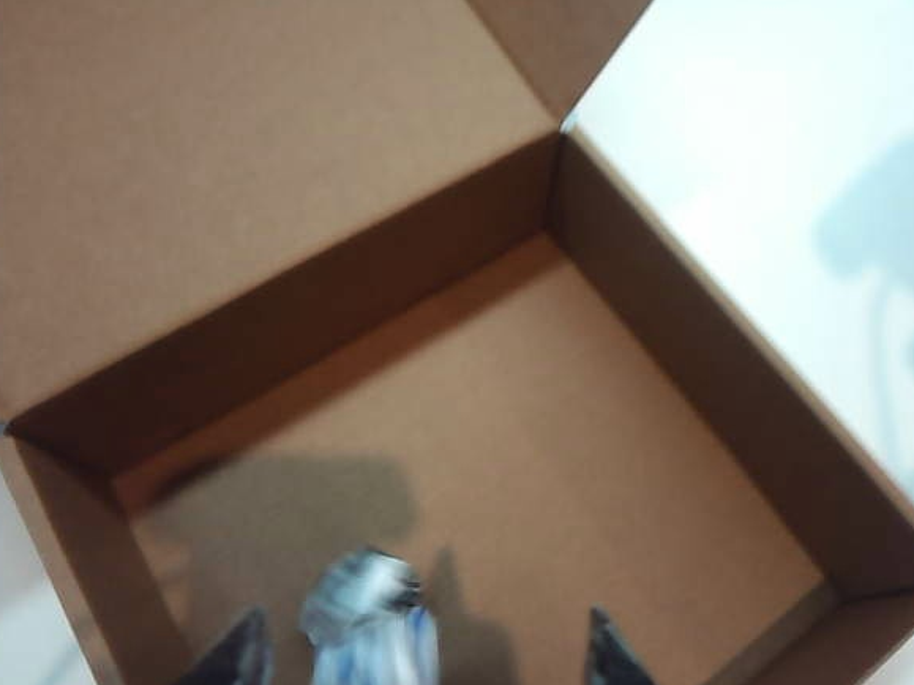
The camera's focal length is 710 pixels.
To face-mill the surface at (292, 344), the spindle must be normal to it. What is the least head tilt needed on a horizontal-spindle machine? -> Approx. 9 degrees.
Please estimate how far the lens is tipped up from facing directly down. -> Approx. 23 degrees.
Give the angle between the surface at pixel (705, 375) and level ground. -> Approx. 88 degrees.
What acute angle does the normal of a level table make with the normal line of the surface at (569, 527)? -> Approx. 1 degree.
